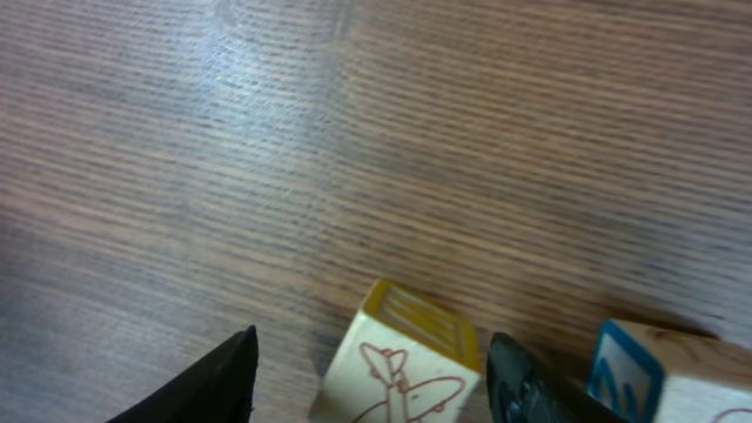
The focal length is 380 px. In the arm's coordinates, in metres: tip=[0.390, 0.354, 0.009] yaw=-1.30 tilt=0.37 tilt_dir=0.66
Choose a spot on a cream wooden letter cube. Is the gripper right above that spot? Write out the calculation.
Cream wooden letter cube: at (403, 375)
Where the gripper would land: (371, 350)
Offset right in the picture ≈ 0.009 m
Offset up in the picture ≈ 0.001 m
Picture right, in the arm's axes = (cos(yaw), sin(yaw)) = (cos(-1.30), sin(-1.30)) = (0.267, -0.964)
Picture up, in the arm's axes = (-sin(yaw), cos(yaw)) = (0.964, 0.267)
Move = offset right × picture right + offset up × picture up = 0.009 × (0.267, -0.964) + 0.001 × (0.964, 0.267) = (0.003, -0.008) m
Goal = tip + move = (0.390, 0.354) + (0.003, -0.008) = (0.393, 0.346) m
Distance to move = √(0.003² + (-0.008)²) = 0.009 m
Lined up (within 0.02 m)? 0.009 < 0.02, so yes
